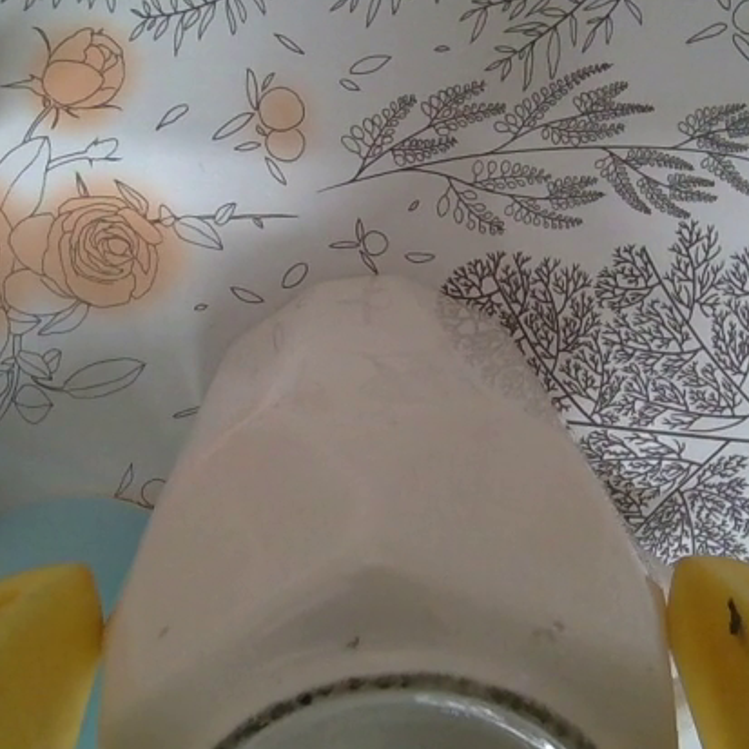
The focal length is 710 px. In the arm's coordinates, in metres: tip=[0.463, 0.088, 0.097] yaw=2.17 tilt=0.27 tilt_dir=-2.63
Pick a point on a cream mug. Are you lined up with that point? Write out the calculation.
Cream mug: pixel (370, 488)
Where the gripper would land: (371, 413)
Error right in the picture ≈ -0.001 m
Error up in the picture ≈ 0.021 m (as if seen from straight overhead; perspective puts the point's pixel below the landing spot)
Picture right, in the arm's axes = (cos(yaw), sin(yaw)) = (cos(2.17), sin(2.17)) = (-0.564, 0.826)
Picture up, in the arm's axes = (-sin(yaw), cos(yaw)) = (-0.826, -0.564)
Move = error right × picture right + error up × picture up = -0.001 × (-0.564, 0.826) + 0.021 × (-0.826, -0.564) = (-0.017, -0.013) m
New position = tip + move = (0.463, 0.088) + (-0.017, -0.013) = (0.446, 0.075) m
Length of the move = √((-0.017)² + (-0.013)²) = 0.021 m
Lined up (within 0.02 m)? 0.021 ≥ 0.02, so no
